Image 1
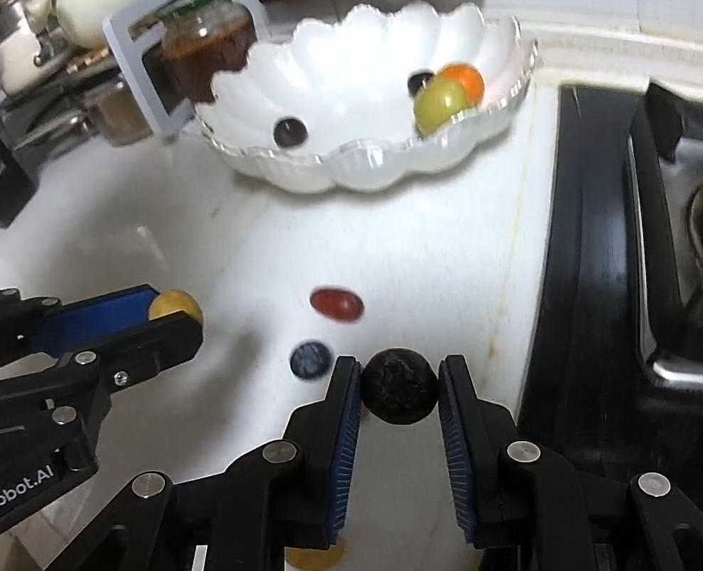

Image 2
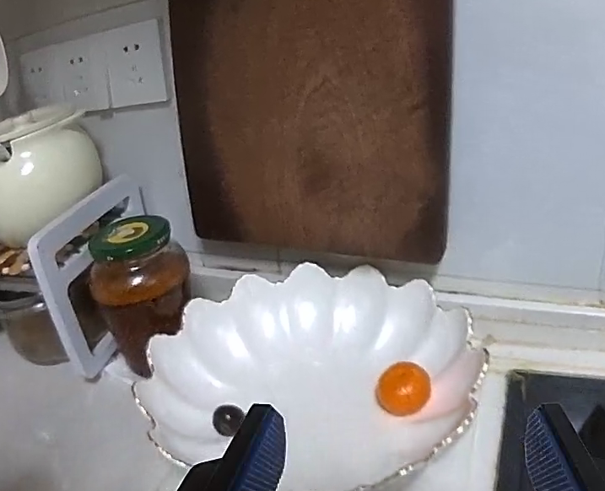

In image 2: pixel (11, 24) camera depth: 581mm
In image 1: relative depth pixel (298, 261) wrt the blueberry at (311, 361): 65mm
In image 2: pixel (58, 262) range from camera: 471mm
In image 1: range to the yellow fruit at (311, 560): 158mm
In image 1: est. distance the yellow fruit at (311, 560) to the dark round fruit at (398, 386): 101mm
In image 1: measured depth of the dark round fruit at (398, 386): 118mm
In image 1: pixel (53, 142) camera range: 606mm
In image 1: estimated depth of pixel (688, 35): 288mm
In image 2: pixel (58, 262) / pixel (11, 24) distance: 367mm
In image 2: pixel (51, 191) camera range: 494mm
